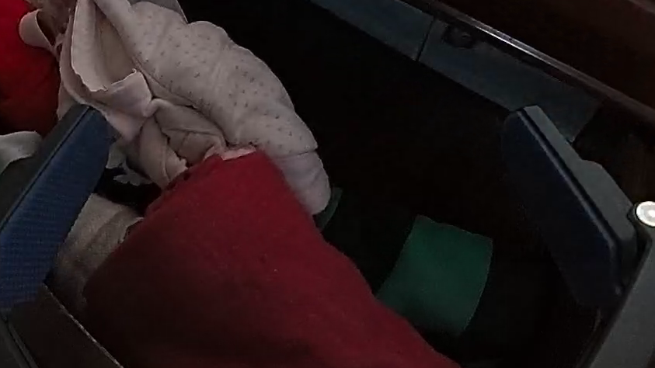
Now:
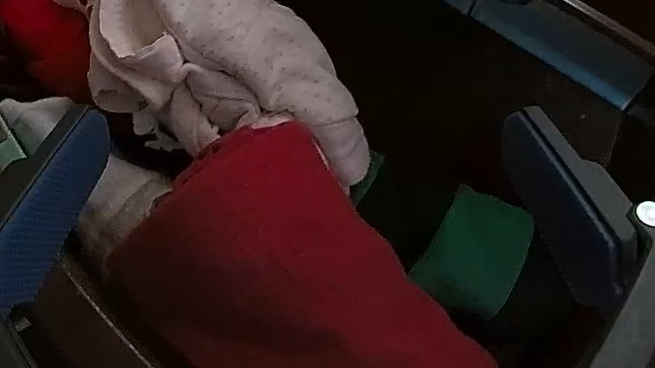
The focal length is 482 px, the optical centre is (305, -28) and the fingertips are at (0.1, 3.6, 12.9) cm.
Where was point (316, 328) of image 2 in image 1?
[293, 342]
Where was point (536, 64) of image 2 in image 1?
[483, 103]
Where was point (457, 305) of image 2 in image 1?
[424, 324]
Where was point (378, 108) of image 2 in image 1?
[333, 147]
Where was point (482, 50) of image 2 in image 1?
[431, 92]
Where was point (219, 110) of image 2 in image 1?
[187, 143]
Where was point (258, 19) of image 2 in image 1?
[221, 59]
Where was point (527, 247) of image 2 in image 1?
[486, 270]
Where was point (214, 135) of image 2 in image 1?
[182, 167]
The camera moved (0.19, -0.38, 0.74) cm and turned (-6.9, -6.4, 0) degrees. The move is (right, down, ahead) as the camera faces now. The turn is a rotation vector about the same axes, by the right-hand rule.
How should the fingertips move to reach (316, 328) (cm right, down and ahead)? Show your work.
In image 1: (293, 342)
Lens distortion: too large to triangulate
Depth by eye ≈ 9.3 cm
Right of the camera ≈ 0.3 cm
Down from the camera ≈ 8.6 cm
Offset = (right, down, depth) - fingertips = (0.3, 8.6, 9.3) - (0.1, 3.6, 12.9) = (0.2, 5.0, -3.6) cm
If I closed now, would that point be between the fingertips? no
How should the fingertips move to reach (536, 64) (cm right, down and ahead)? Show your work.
In image 1: (483, 103)
Lens distortion: too large to triangulate
Depth by eye ≈ 26.8 cm
Right of the camera ≈ 14.2 cm
Down from the camera ≈ 5.6 cm
Offset = (right, down, depth) - fingertips = (14.2, 5.6, 26.8) - (0.1, 3.6, 12.9) = (14.1, 2.0, 13.9) cm
If I closed now, would that point be between the fingertips? no
